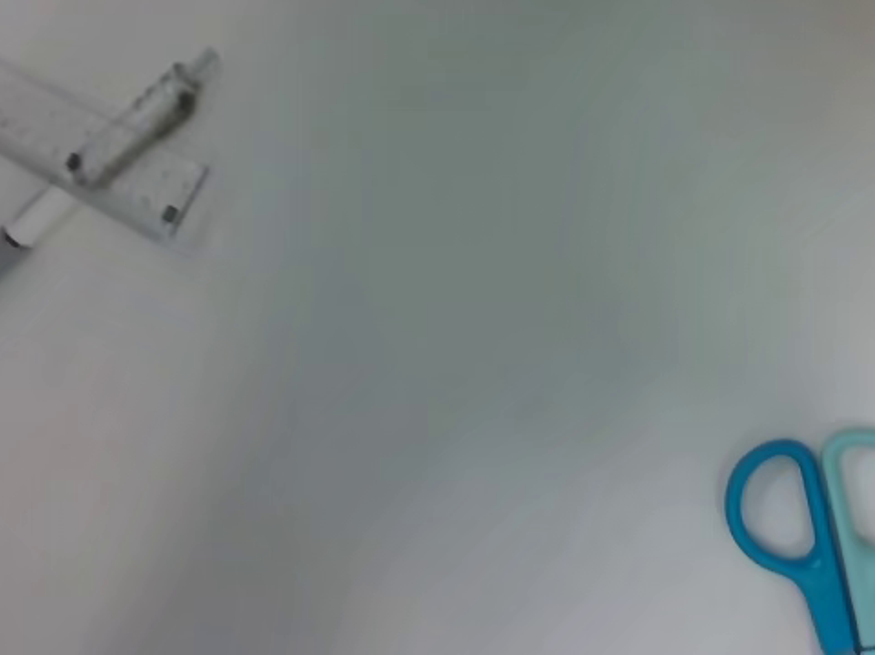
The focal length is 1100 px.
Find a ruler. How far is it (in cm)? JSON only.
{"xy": [17, 113], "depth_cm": 40.2}
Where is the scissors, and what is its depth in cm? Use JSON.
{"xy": [844, 574], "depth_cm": 28.4}
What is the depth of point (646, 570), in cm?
30.4
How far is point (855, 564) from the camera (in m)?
0.284
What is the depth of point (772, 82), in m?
0.320
